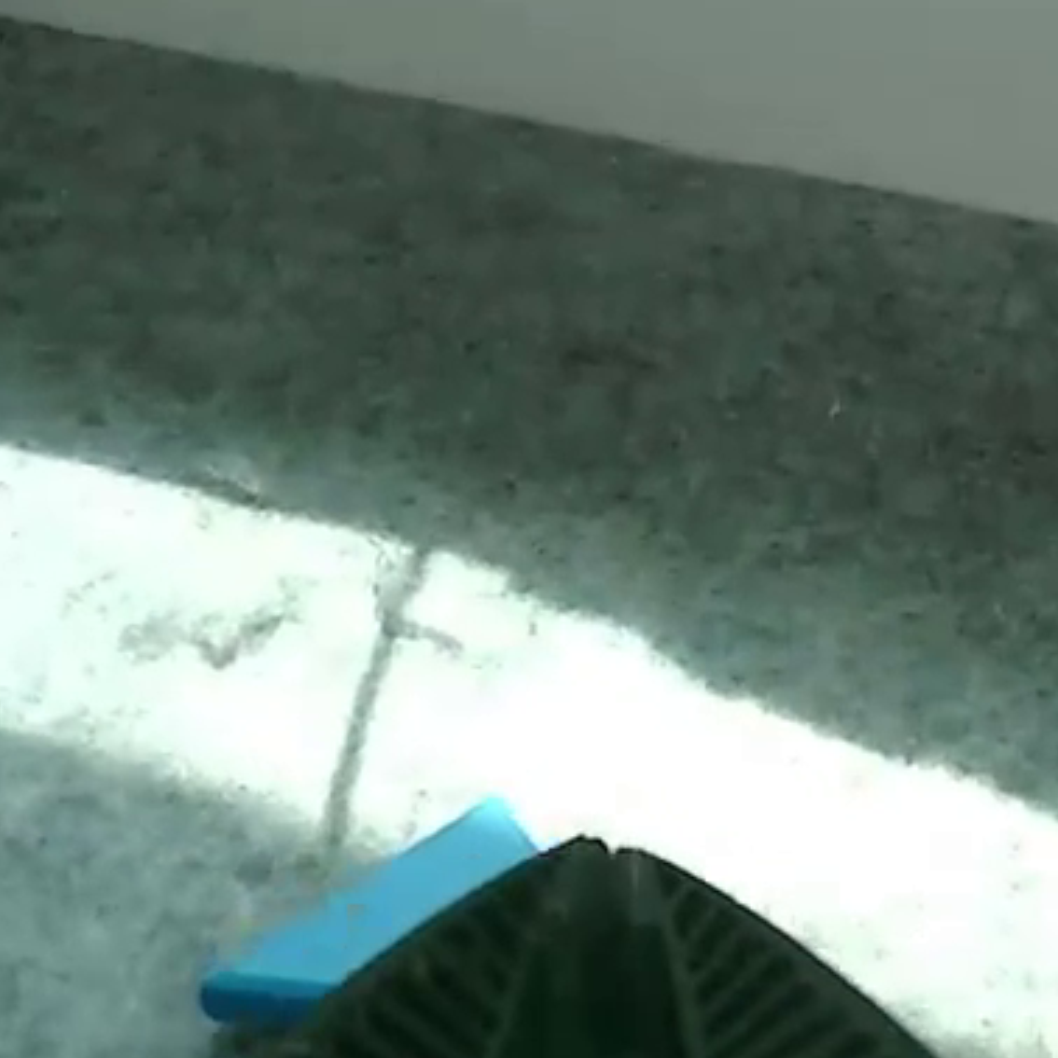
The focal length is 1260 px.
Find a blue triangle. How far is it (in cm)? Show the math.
Pixel: (303, 958)
Opposite edges: (217, 1020), (515, 821)
Size in pixels = sqrt((515 - 217)^2 + (1020 - 821)^2) = 358 px
Physical size ≈ 3.4 cm
Depth = focal length * physical size / size in pixels = 1260 * 3.4 / 358 = 12.0 cm
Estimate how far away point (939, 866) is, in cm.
13.9
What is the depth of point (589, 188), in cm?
22.4
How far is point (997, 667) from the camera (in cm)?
15.8
